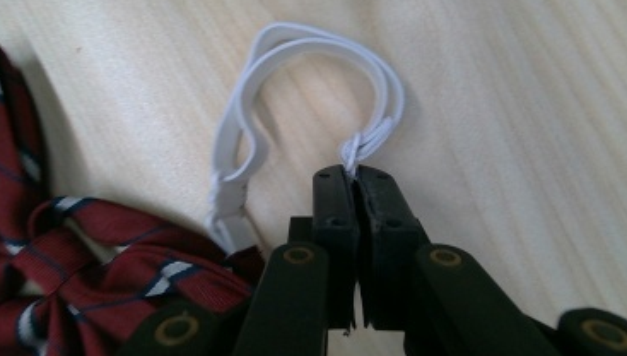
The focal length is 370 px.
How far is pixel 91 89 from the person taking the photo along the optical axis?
0.12m

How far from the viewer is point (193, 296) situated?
8.8cm

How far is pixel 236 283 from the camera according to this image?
91 mm

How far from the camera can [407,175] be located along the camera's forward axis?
0.394ft

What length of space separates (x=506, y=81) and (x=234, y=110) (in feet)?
0.28

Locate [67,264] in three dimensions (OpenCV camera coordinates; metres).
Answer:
(-0.073, 0.026, 0.110)

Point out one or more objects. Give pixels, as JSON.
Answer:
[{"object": "striped burgundy bow tie", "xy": [62, 254]}]

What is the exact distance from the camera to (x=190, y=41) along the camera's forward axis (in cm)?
11.7

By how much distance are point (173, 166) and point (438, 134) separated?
86mm

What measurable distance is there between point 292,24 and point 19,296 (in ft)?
0.41

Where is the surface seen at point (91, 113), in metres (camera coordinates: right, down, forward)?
(-0.073, -0.021, 0.120)

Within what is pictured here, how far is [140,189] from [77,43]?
51 mm

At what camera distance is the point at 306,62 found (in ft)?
0.39

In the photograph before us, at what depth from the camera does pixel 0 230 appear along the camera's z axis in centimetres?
10.7

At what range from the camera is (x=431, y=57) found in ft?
0.38
